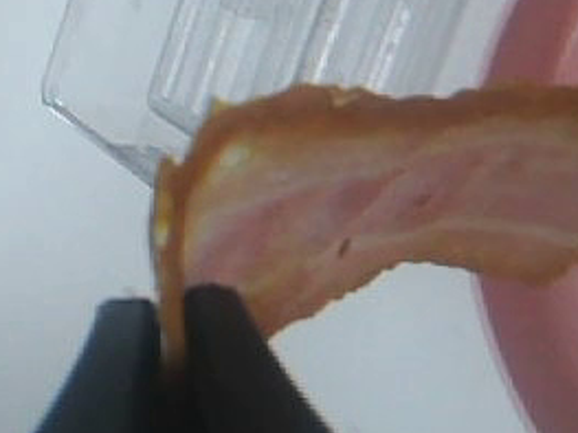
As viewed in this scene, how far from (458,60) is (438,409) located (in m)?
0.11

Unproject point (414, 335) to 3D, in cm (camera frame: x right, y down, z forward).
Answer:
(3.9, 3.7, 36.4)

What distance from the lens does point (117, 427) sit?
0.09m

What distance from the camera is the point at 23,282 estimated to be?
1.683 ft

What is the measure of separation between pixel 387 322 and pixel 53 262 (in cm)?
18.8

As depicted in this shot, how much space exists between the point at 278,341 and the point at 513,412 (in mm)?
95

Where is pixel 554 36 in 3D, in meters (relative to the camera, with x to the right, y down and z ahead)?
(0.073, -0.051, 0.314)

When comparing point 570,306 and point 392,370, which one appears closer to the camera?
point 570,306

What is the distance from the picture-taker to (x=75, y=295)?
0.49 meters

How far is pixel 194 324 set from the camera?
110 millimetres

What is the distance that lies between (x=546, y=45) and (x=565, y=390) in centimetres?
9.3

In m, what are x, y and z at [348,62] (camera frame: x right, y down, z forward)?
(0.021, -0.054, 0.385)

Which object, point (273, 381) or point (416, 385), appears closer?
point (273, 381)

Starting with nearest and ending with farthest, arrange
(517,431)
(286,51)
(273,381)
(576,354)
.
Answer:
(273,381), (576,354), (517,431), (286,51)

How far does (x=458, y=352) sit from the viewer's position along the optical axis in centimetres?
35.2

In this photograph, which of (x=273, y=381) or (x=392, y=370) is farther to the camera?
(x=392, y=370)

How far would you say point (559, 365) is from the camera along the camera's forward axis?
31.2cm

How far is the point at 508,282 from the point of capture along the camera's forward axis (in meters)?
0.32

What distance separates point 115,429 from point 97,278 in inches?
15.45

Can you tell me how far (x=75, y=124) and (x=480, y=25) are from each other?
0.511 feet

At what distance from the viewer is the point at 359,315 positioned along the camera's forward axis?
38.0 centimetres

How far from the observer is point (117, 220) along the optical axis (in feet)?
1.54

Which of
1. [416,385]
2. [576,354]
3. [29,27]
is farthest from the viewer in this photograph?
[29,27]
